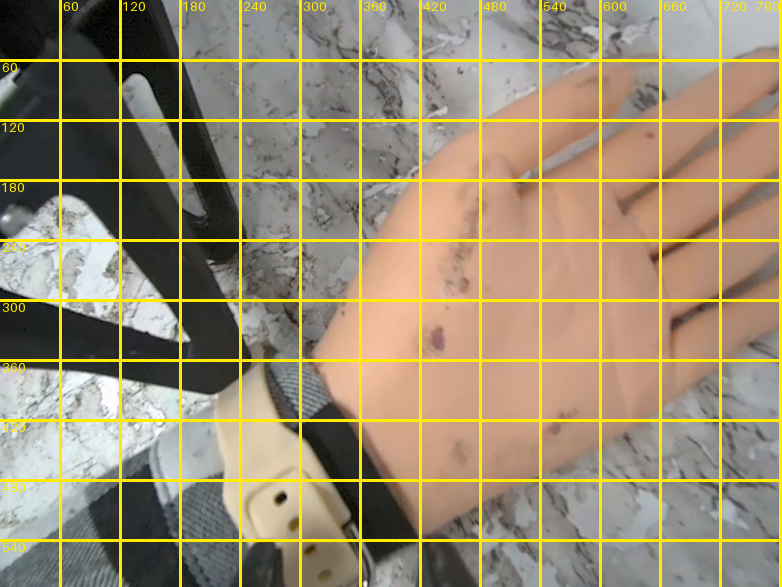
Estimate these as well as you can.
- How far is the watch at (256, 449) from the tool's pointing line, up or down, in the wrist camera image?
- Up by 0.9 cm.
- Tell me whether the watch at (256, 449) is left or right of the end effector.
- Left.
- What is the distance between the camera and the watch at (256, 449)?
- 10.9 cm.
